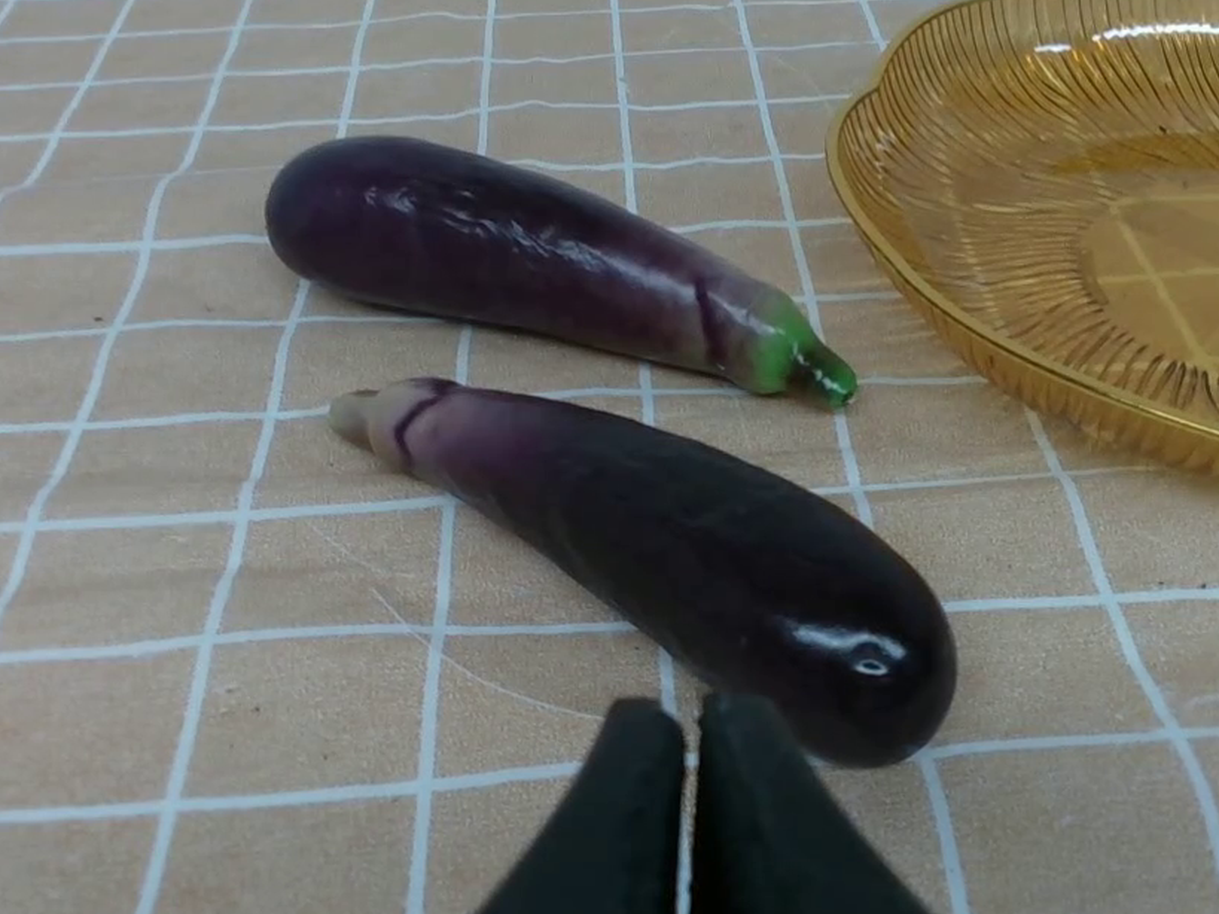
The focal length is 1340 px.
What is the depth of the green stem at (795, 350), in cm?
33.1
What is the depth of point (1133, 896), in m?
0.240
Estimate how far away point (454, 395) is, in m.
0.313
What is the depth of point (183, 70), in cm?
49.1
